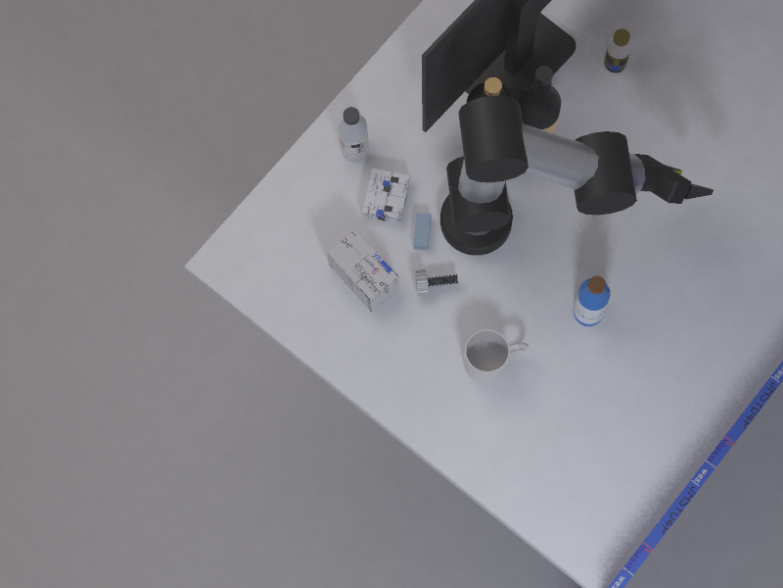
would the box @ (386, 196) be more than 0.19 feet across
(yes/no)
Yes
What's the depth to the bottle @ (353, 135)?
9.6 feet
